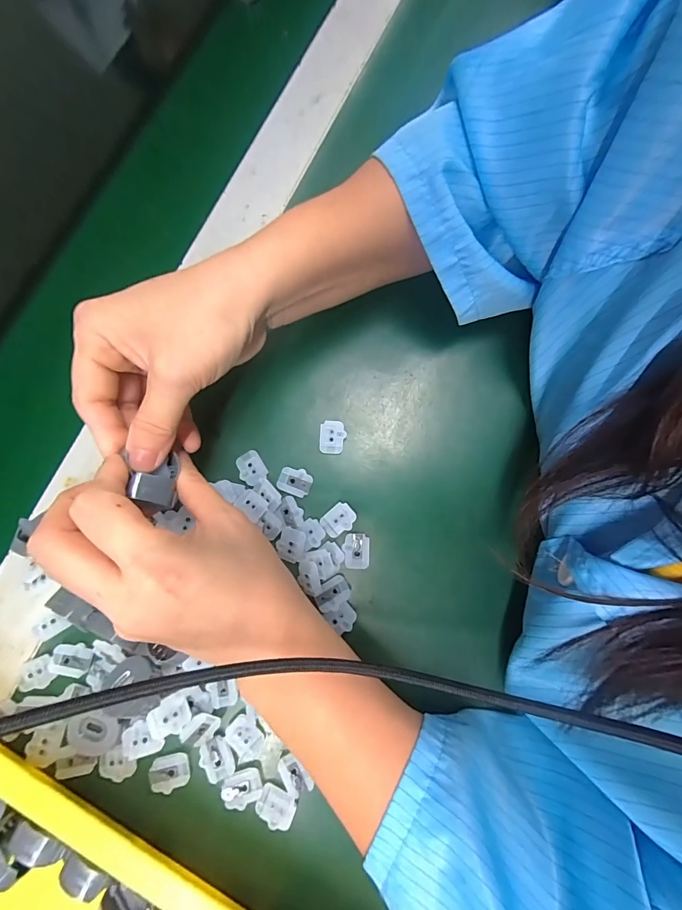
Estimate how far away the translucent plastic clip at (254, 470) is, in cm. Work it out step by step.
Edges: (241, 455), (258, 482)
Actual span ≈ 2.1 cm
Span in the image = √((258 - 241)² + (482 - 455)²) = 32 px
Focal length ≈ 370 px
Distance from the camera = focal length · actual span / span in the image = 370 · 2.1 / 32 = 24.3 cm
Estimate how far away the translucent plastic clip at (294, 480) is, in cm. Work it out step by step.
Edges: (279, 475), (311, 487)
Actual span ≈ 2.2 cm
Span in the image = √((311 - 279)² + (487 - 475)²) = 34 px
Distance from the camera = focal length · actual span / span in the image = 370 · 2.2 / 34 = 23.9 cm
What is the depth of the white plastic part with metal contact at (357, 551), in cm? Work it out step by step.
Edges: (355, 533), (355, 570)
Actual span ≈ 2.3 cm
Span in the image = 570 - 533 = 37 px
Distance from the camera = focal length · actual span / span in the image = 370 · 2.3 / 37 = 23.0 cm
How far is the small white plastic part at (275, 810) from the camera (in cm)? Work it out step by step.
Edges: (287, 792), (269, 829)
Actual span ≈ 2.3 cm
Span in the image = √((287 - 269)² + (829 - 792)²) = 41 px
Distance from the camera = focal length · actual span / span in the image = 370 · 2.3 / 41 = 20.8 cm
